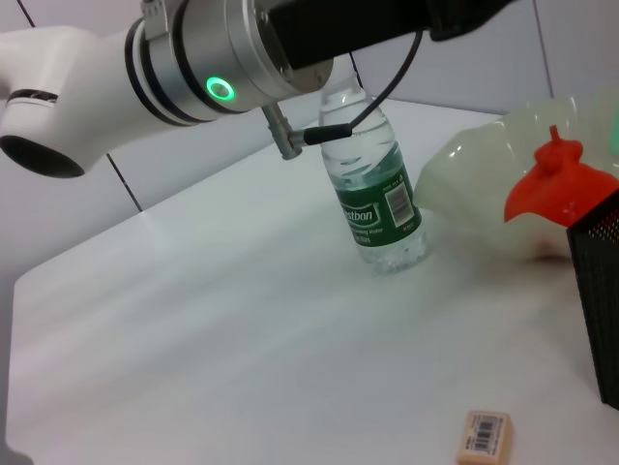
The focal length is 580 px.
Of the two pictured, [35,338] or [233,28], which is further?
[35,338]

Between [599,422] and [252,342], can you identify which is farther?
[252,342]

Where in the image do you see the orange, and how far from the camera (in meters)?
(556, 183), 0.400 meters

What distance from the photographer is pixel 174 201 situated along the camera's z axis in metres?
0.848

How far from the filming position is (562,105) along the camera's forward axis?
51.6 centimetres

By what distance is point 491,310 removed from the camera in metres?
0.400

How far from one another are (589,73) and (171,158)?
0.575 m

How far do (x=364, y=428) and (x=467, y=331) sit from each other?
0.317ft

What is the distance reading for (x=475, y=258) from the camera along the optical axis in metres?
0.459

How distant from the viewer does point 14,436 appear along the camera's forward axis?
18.94 inches

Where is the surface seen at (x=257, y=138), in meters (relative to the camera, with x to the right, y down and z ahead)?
(-0.091, -0.150, 0.917)

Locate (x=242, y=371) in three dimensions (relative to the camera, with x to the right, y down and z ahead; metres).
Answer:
(-0.056, 0.104, 0.443)

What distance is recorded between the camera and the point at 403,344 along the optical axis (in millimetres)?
403

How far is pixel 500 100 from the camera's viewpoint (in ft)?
2.211

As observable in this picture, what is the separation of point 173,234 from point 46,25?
317 millimetres

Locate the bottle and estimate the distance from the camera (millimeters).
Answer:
(371,183), 444 millimeters

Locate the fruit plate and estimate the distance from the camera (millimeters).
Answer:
(483, 189), 515 millimeters

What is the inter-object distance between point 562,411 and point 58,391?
0.410m

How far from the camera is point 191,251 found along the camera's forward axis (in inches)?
26.55
